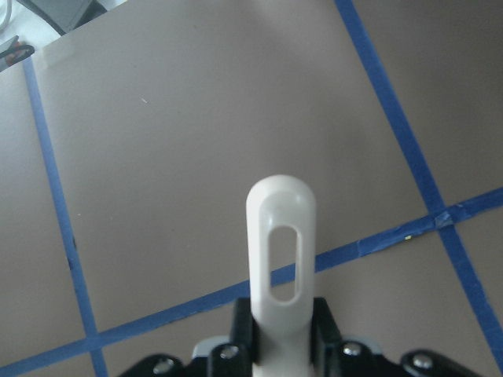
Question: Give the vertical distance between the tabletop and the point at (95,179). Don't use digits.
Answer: zero centimetres

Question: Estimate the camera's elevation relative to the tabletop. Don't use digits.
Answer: twenty-three centimetres

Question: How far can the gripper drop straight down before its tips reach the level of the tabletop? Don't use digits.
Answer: seven centimetres

